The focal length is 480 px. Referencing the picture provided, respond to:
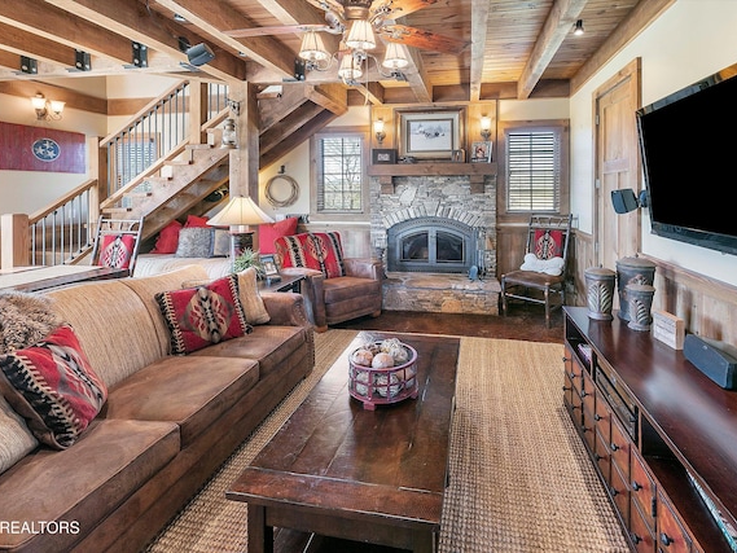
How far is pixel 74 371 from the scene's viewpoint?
1.86m

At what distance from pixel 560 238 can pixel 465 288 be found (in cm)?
130

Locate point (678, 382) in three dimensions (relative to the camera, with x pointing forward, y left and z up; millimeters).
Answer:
(1803, -1178, -404)

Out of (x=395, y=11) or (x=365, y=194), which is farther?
(x=365, y=194)

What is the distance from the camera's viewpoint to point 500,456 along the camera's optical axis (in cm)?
242

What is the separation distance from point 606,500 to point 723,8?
2.30m

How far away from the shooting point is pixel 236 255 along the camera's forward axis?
4.55 meters

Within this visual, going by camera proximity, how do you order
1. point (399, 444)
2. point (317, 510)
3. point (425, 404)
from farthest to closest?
point (425, 404) → point (399, 444) → point (317, 510)

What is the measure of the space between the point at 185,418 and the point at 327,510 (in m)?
0.86

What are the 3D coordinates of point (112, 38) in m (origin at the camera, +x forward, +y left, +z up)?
(4.00, 2.12, 1.97)

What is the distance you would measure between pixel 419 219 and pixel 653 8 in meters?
3.63

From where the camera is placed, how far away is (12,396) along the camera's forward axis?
1621 mm

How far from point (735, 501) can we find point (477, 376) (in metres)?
2.43

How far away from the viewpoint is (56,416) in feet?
5.50

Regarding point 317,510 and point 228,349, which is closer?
point 317,510

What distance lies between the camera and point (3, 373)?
1.61 m

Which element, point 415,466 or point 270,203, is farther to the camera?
point 270,203

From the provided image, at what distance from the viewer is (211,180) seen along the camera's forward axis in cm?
611

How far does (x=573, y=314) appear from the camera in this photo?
9.39 feet

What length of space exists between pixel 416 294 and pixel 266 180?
2.79 m

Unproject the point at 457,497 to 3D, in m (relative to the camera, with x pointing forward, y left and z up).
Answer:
(2.09, -0.39, -0.97)

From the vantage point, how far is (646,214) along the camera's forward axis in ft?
10.6

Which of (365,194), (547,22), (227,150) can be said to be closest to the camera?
(547,22)
